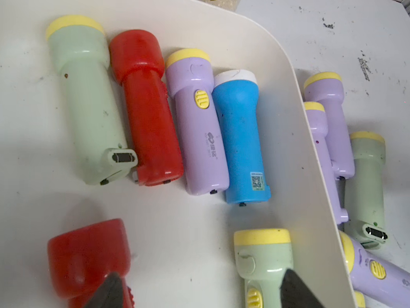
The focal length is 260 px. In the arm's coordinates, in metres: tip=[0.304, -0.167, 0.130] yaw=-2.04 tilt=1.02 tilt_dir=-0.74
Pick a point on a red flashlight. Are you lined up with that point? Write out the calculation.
Red flashlight: pixel (87, 259)
Where the gripper would land if it went straight down: (136, 282)
Offset right in the image ≈ -0.037 m
Offset up in the image ≈ 0.009 m
Image right, in the arm's axes = (cos(yaw), sin(yaw)) = (cos(-2.04), sin(-2.04)) = (-0.452, -0.892)
Image up, in the arm's axes = (-sin(yaw), cos(yaw)) = (0.892, -0.452)
Move = offset right × image right + offset up × image up = -0.037 × (-0.452, -0.892) + 0.009 × (0.892, -0.452) = (0.025, 0.029) m
New position = tip + move = (0.304, -0.167) + (0.025, 0.029) = (0.329, -0.138) m
Distance to move = √(0.025² + 0.029²) = 0.038 m
Lined up (within 0.02 m)? 0.038 ≥ 0.02, so no
